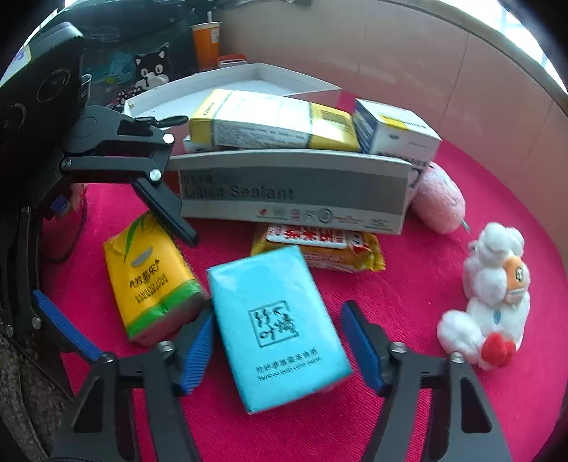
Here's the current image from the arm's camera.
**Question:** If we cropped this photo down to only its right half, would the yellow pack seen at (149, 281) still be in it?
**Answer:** No.

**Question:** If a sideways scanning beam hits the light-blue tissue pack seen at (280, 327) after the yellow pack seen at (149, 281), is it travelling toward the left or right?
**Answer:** Right.

